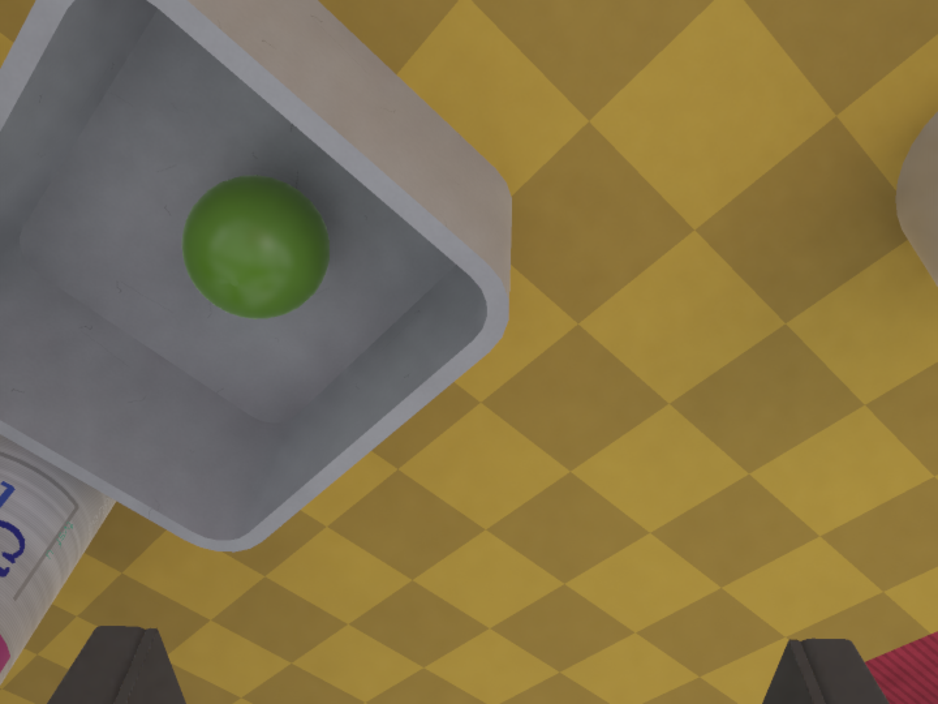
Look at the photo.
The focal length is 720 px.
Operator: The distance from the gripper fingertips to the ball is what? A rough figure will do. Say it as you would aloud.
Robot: Nine centimetres.
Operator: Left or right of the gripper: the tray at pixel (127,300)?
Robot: Left.
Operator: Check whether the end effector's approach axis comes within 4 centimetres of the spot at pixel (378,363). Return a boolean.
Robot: True
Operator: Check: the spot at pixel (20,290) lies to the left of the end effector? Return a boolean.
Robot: True
